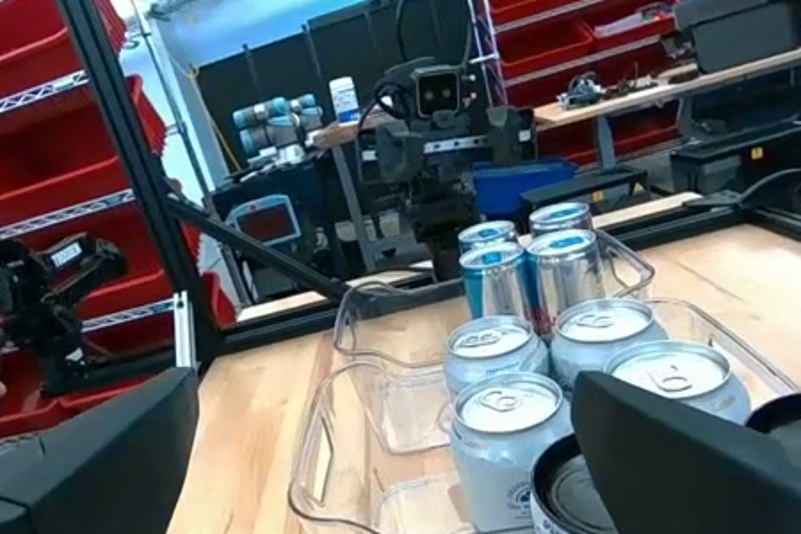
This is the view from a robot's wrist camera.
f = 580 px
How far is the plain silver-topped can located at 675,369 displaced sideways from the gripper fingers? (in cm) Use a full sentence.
The lateral move that lines the hand up with the plain silver-topped can located at 675,369 is 15.8 cm to the right.
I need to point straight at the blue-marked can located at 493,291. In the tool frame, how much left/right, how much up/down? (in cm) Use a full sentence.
The alignment correction needed for the blue-marked can located at 493,291 in gripper coordinates is 11.7 cm to the right and 10.9 cm down.
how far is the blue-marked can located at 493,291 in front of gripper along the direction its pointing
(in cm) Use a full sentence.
Counting only the direction the gripper points, the blue-marked can located at 493,291 is ahead of the jaw tips by 33.4 cm.
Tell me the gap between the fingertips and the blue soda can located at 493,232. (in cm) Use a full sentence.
Measured at the fingertips, my distance to the blue soda can located at 493,232 is 44.2 cm.
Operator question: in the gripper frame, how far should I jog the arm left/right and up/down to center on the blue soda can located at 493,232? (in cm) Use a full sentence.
The in-plane displacement from the gripper axis to the blue soda can located at 493,232 amounts to 13.5 cm to the right and 8.2 cm down.
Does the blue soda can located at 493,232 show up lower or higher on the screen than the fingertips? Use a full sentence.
The blue soda can located at 493,232 is higher in the 2D image.
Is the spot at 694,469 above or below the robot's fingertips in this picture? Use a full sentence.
The spot at 694,469 appears below the robot's fingertips in the picture.
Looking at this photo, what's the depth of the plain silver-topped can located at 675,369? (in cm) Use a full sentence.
From where the picture was taken, the plain silver-topped can located at 675,369 is about 28.1 cm away.
